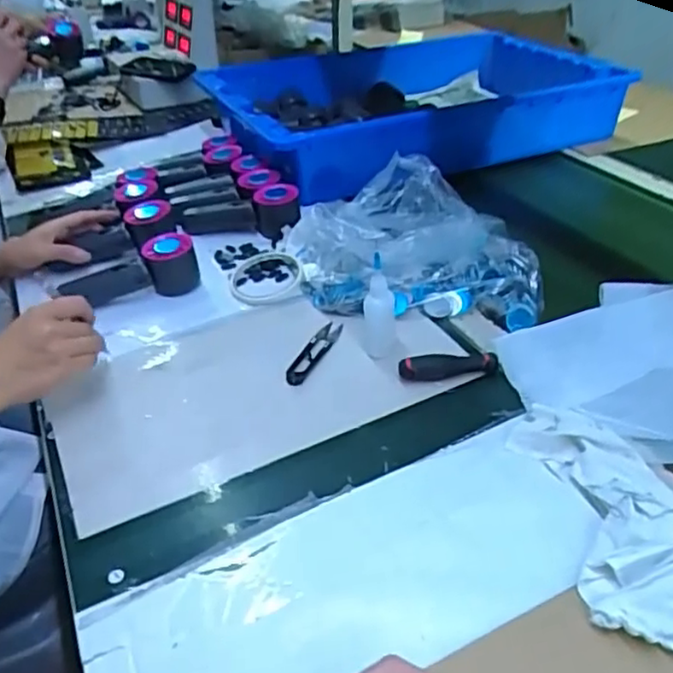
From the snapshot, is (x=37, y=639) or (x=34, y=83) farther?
(x=34, y=83)

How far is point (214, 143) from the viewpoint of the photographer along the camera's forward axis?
1.000 m

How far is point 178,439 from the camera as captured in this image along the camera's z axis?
1.872ft

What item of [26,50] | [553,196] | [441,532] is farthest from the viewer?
[26,50]

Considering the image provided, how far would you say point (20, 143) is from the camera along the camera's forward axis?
1.222 m

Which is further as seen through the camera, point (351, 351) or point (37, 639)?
point (37, 639)

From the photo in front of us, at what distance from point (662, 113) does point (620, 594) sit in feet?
3.474

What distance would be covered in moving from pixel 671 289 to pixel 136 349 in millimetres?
540

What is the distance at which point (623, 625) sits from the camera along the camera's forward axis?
1.297 ft

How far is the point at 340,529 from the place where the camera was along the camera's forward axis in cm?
48.5

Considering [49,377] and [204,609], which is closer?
[204,609]

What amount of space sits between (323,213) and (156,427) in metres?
0.320

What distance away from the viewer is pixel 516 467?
52.9 centimetres

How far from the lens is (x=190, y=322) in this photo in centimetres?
72.1

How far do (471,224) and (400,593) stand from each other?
46.1 centimetres

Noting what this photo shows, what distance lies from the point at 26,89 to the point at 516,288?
143.6 centimetres

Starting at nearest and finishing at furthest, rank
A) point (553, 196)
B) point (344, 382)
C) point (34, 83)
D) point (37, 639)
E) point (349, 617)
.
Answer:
point (349, 617), point (344, 382), point (37, 639), point (553, 196), point (34, 83)

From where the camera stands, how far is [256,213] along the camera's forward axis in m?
0.863

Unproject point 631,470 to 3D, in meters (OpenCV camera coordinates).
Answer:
(0.227, 0.103, 0.507)

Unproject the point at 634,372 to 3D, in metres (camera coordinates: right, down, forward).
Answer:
(0.257, 0.031, 0.568)

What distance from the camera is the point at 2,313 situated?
0.835 metres

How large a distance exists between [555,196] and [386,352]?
0.444 meters

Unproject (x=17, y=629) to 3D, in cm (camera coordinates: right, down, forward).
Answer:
(-35.8, 32.8, 73.9)
